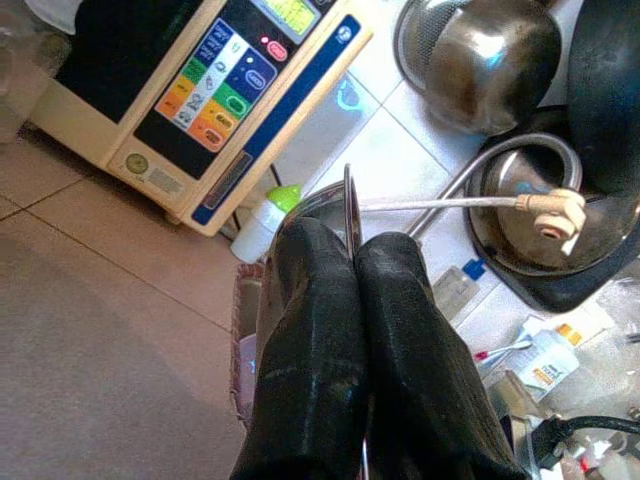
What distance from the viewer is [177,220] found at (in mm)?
432

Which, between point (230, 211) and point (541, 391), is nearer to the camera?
point (230, 211)

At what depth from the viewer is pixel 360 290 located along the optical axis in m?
0.08

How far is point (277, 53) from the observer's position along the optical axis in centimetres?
37.1

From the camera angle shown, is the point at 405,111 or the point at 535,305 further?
the point at 535,305

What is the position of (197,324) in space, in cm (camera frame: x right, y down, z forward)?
(-10.0, 6.6, 32.2)

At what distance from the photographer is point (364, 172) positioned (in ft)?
2.03

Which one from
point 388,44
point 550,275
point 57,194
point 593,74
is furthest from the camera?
point 550,275

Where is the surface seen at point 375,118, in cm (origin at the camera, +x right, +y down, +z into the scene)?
(7.7, -18.0, 58.4)

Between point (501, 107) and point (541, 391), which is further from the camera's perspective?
point (541, 391)

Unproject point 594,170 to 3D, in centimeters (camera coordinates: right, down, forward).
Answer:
(34.9, -9.3, 51.2)

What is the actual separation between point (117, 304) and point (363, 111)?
0.43m

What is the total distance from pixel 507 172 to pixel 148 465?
0.57 meters

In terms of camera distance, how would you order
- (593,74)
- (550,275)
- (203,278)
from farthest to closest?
(550,275), (593,74), (203,278)

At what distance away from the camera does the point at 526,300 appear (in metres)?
0.70

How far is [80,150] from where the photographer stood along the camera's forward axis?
361 mm

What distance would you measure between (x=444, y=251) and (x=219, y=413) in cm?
53.4

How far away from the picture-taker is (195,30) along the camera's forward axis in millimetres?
349

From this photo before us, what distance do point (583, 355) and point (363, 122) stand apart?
56.1cm

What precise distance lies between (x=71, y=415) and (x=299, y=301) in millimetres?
178

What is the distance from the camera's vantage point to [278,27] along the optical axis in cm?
36.2

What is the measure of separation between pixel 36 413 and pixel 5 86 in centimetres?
20.4

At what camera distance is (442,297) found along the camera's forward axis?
668 millimetres
